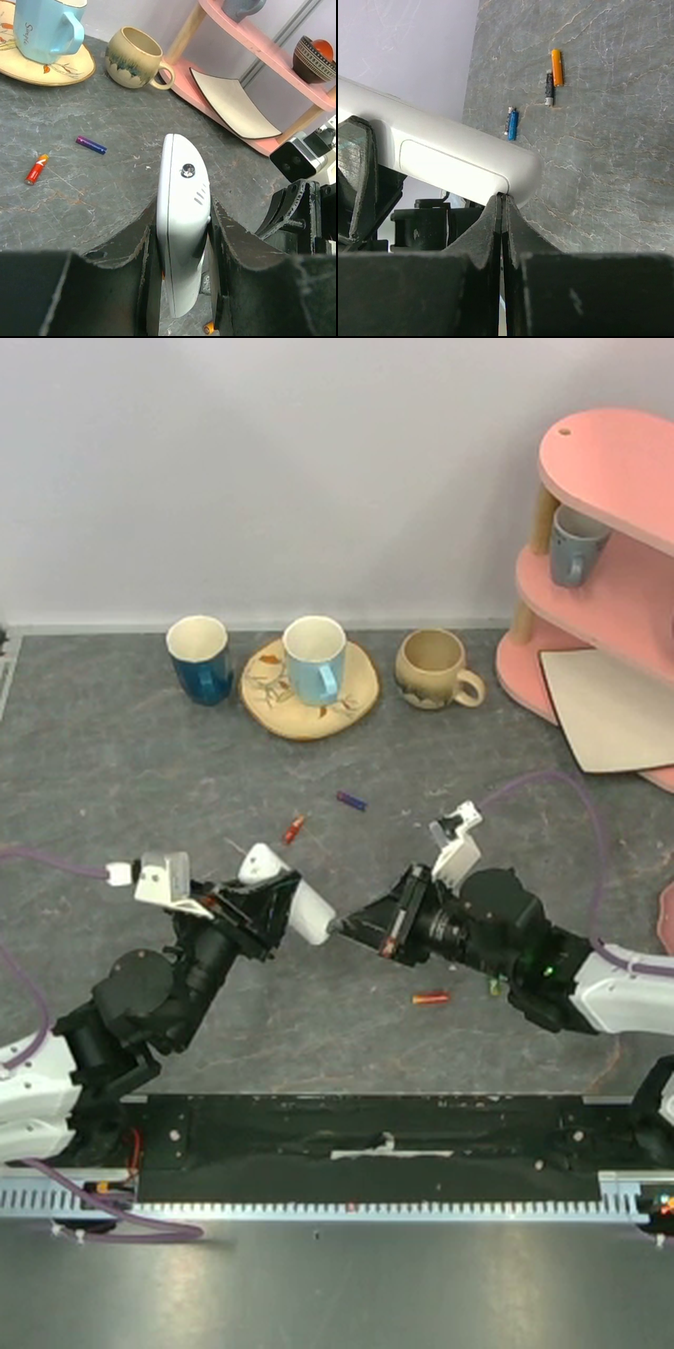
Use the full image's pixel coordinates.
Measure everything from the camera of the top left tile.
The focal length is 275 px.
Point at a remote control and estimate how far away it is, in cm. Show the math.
Pixel: (179, 168)
Endpoints: (155, 224), (206, 227)
Apparent size = √((206 − 155)² + (227 − 224)²) = 51 px
Physical size ≈ 1.9 cm
Depth = focal length × physical size ÷ apparent size = 275 × 1.9 ÷ 51 = 10.2 cm
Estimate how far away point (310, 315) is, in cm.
3.1
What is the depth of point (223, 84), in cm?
71.9
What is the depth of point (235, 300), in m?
0.059
